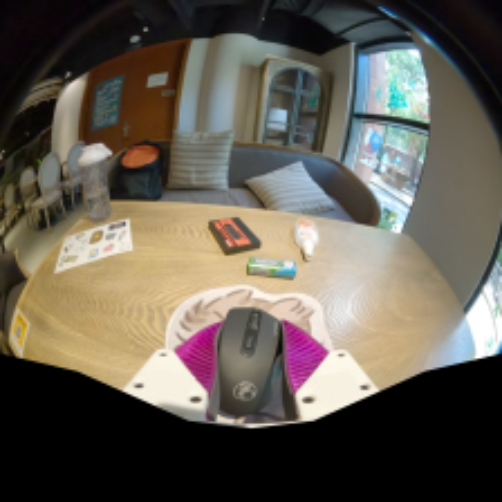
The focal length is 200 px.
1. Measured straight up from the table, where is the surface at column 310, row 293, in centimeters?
0.0 centimetres
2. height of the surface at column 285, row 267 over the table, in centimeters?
1.9 centimetres
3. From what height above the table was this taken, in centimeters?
23.6 centimetres
